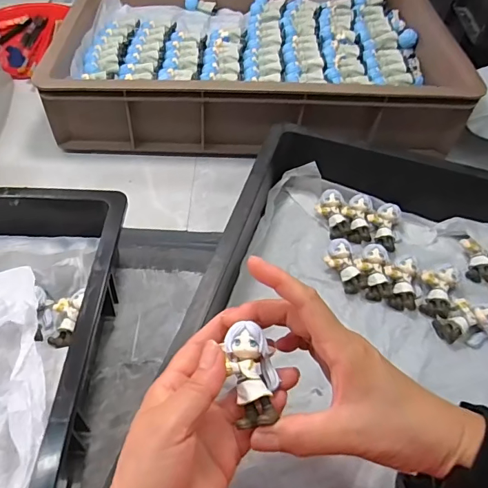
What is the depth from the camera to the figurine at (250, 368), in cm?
26.5
